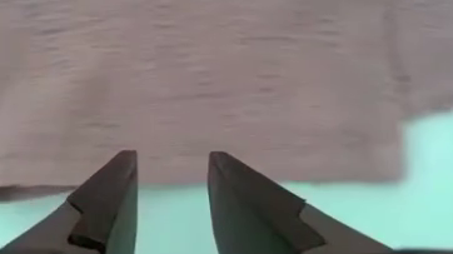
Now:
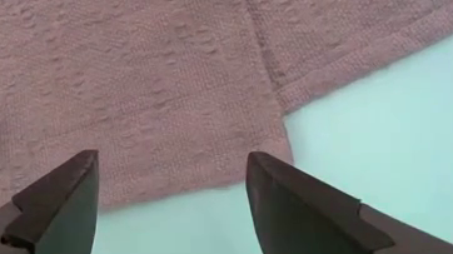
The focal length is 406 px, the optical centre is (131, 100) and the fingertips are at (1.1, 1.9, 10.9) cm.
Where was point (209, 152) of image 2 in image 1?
[311, 145]
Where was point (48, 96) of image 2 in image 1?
[151, 62]
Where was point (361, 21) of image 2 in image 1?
out of view
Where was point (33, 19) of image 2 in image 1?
out of view
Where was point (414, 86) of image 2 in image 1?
out of view
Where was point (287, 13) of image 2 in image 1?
[426, 15]
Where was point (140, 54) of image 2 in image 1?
[255, 34]
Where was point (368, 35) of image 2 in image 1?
out of view
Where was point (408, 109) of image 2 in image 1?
out of view
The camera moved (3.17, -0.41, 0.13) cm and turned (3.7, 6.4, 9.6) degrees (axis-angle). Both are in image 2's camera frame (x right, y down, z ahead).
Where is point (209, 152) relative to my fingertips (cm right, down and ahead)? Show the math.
Match in image 1: (311, 145)
Lens distortion: small
Corrected for the turn = (311, 145) rotated by (-3.7, -6.4, -9.6) degrees = (267, 143)
Shift in x = 267 − 209 = 58 px
Pixels from centre = 267 − 131 = 136 px
Depth = (focal length × move right − pixels from centre × move ahead) ÷ shift = (406 × 3.17 − 136 × 0.13) ÷ 58 = (1287.02 − 17.68) ÷ 58 = 1269.34 ÷ 58 = 21.9 cm
Right of the camera = (x − centre x) × depth ÷ focal length = (209 − 131) × 21.9 ÷ 406 = 4.2 cm
Down from the camera = (y − centre y) × depth ÷ focal length = (152 − 100) × 21.9 ÷ 406 = 2.8 cm
Offset = (right, down, depth) − fingertips = (4.2, 2.8, 21.9) − (1.1, 1.9, 10.9) = (3.1, 0.9, 11.0) cm
Would the fingertips close on that exact spot? no
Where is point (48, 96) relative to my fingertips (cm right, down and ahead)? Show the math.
Match in image 1: (151, 62)
Lens distortion: small
Corrected for the turn = (151, 62) rotated by (-3.7, -6.4, -9.6) degrees = (101, 89)
Shift in x = 101 − 48 = 53 px
Pixels from centre = 101 − 131 = -30 px
Depth = (focal length × move right − pixels from centre × move ahead) ÷ shift = (406 × 3.17 − (-30) × 0.13) ÷ 53 = (1287.02 − (-3.9)) ÷ 53 = 1290.92 ÷ 53 = 24.4 cm
Right of the camera = (x − centre x) × depth ÷ focal length = (48 − 131) × 24.4 ÷ 406 = -5.0 cm
Down from the camera = (y − centre y) × depth ÷ focal length = (96 − 100) × 24.4 ÷ 406 = -0.2 cm
Offset = (right, down, depth) − fingertips = (-5.0, -0.2, 24.4) − (1.1, 1.9, 10.9) = (-6.1, -2.1, 13.5) cm
Would the fingertips close on that exact spot? no
